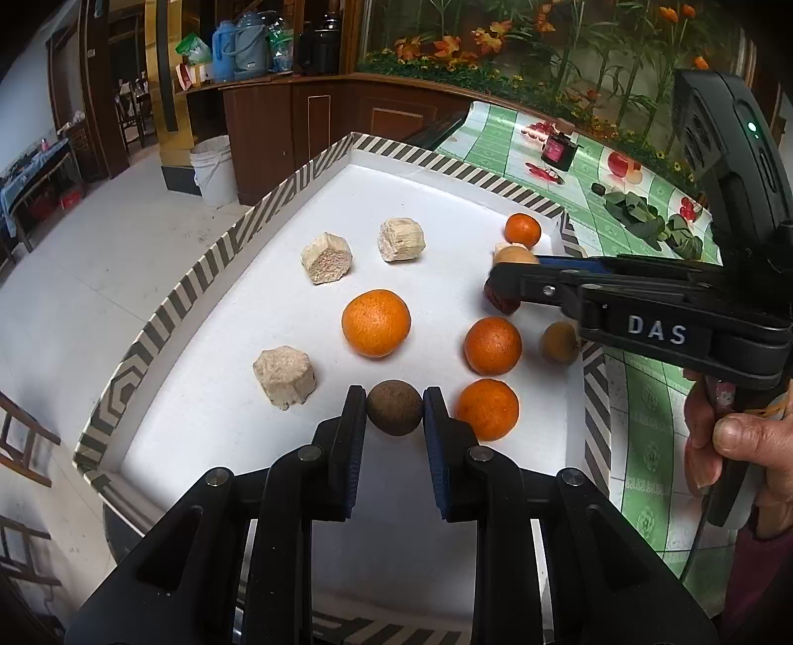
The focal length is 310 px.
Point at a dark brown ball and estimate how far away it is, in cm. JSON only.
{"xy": [394, 407], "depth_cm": 11.4}
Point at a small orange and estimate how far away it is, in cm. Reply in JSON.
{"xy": [523, 229], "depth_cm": 23.0}
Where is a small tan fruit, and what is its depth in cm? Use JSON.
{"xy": [558, 343], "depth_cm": 16.9}
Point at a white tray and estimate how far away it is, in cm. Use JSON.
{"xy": [446, 199], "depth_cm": 26.9}
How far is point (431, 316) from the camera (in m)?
0.183
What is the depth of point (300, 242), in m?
0.201
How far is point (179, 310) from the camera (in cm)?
12.5
